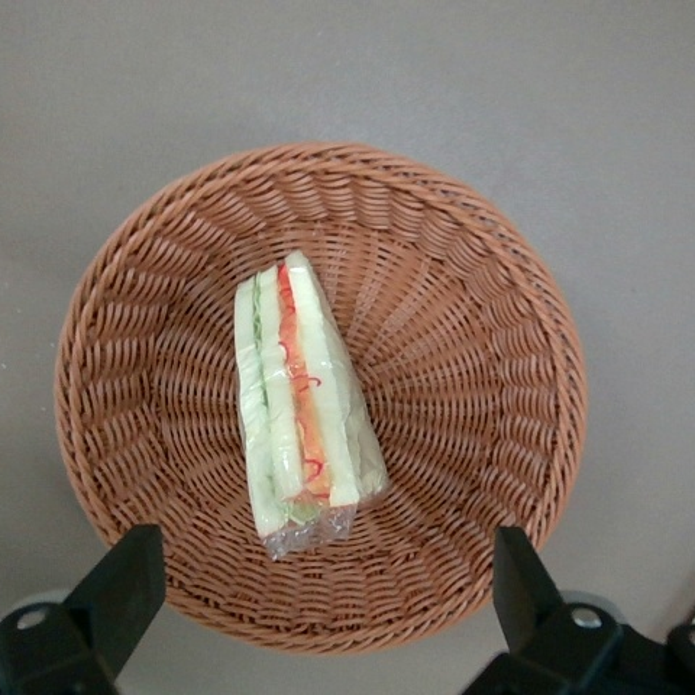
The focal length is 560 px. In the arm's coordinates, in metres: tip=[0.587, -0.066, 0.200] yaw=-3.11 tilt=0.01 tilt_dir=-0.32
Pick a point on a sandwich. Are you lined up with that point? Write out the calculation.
Sandwich: pixel (301, 407)
Spot straight below the gripper: (348, 442)
Error right in the image ≈ -0.022 m
Error up in the image ≈ 0.013 m
Image right, in the arm's axes = (cos(yaw), sin(yaw)) = (cos(-3.11), sin(-3.11)) = (-1.000, -0.032)
Image up, in the arm's axes = (-sin(yaw), cos(yaw)) = (0.032, -1.000)
Move = error right × image right + error up × image up = -0.022 × (-1.000, -0.032) + 0.013 × (0.032, -1.000) = (0.022, -0.012) m
New position = tip + move = (0.587, -0.066) + (0.022, -0.012) = (0.609, -0.078) m
Distance to move = √(0.022² + (-0.012)²) = 0.025 m
Lined up (within 0.02 m)? 0.025 ≥ 0.02, so no
